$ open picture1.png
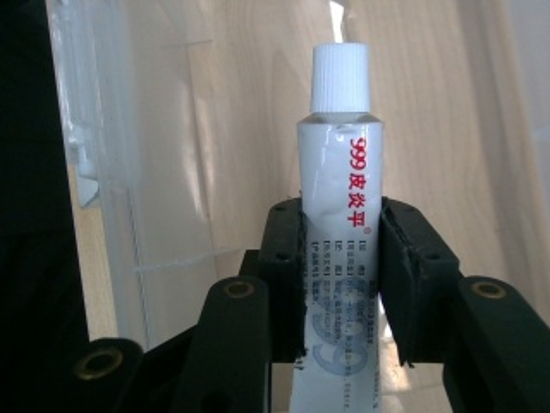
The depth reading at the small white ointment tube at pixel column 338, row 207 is 3.6 in.
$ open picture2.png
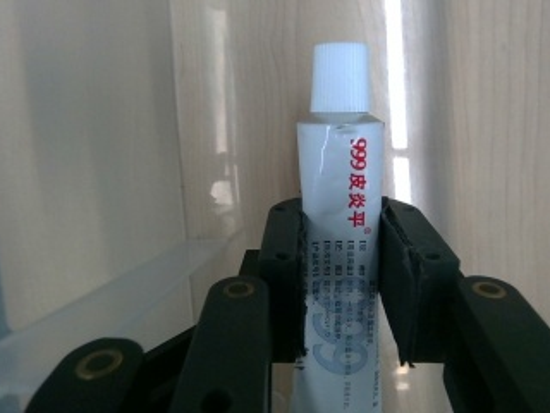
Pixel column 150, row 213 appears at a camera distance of 5.5 in.
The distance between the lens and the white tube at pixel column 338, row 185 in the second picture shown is 3.5 in.
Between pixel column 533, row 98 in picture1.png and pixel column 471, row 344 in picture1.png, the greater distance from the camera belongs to pixel column 533, row 98 in picture1.png.
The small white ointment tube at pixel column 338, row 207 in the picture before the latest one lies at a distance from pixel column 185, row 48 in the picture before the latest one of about 6.6 in.
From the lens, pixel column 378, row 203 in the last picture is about 3.6 in away.
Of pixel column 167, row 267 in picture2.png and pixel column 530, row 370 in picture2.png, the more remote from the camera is pixel column 167, row 267 in picture2.png.
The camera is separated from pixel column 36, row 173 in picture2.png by 5.6 in.
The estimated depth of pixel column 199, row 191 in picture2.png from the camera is 5.4 in.
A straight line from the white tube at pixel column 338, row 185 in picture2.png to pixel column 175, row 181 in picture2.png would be 2.8 in long.
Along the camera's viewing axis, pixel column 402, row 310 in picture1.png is 3.1 in out.
